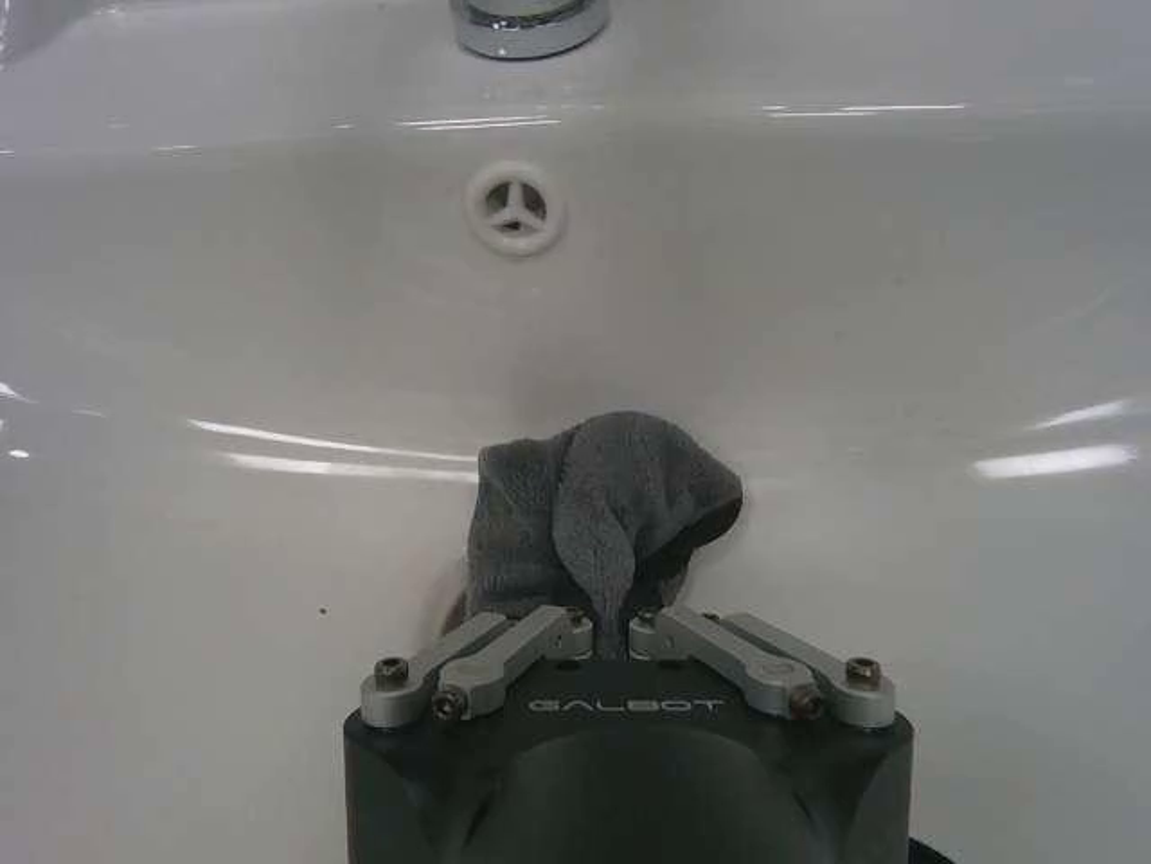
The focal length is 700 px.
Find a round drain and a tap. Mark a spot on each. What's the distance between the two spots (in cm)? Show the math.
Round drain: at (513, 206), depth ≈ 20.2 cm
Tap: at (493, 27), depth ≈ 20.7 cm
Difference across the image ≈ 5.6 cm
Depth difference = 20.7 - 20.2 = 0.5 cm
Straight-line distance = sqrt(difference across the image^2 + depth difference^2) = sqrt(5.6^2 + 0.5^2) = 5.6 cm
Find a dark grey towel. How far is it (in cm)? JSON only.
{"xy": [594, 517], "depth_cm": 18.8}
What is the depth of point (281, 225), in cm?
21.2
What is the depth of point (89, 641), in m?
0.237
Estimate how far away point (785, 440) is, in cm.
23.3
